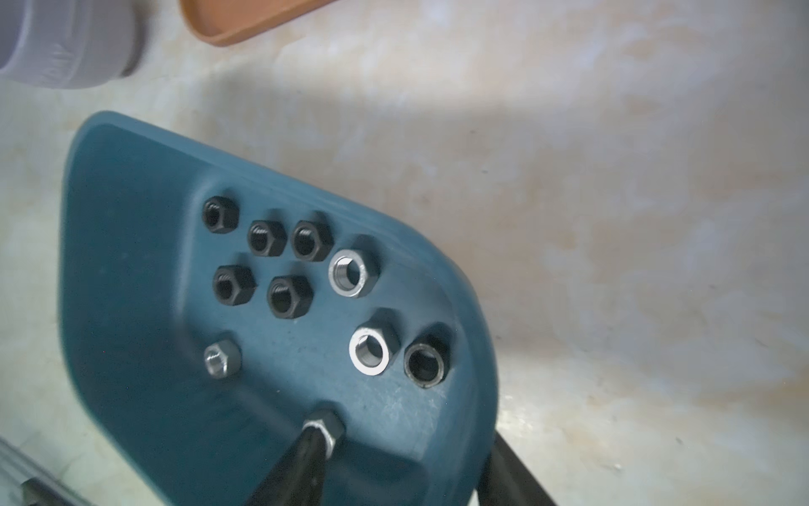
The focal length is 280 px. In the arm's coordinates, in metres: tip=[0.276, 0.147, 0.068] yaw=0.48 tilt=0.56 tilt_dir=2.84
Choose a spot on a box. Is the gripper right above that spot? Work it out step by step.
Box: pixel (131, 263)
Spot straight below the gripper: (428, 390)
Error right in the image ≈ -0.177 m
Error up in the image ≈ 0.046 m
Image right, in the arm's axes = (cos(yaw), sin(yaw)) = (cos(0.48), sin(0.48)) = (0.887, 0.462)
Image up, in the arm's axes = (-sin(yaw), cos(yaw)) = (-0.462, 0.887)
Move = error right · image right + error up · image up = -0.177 · (0.887, 0.462) + 0.046 · (-0.462, 0.887) = (-0.178, -0.041) m
Goal = tip + move = (0.276, 0.147) + (-0.178, -0.041) = (0.098, 0.106) m
Length of the move = √((-0.178)² + (-0.041)²) = 0.183 m
Lined up (within 0.02 m)? 0.183 ≥ 0.02, so no
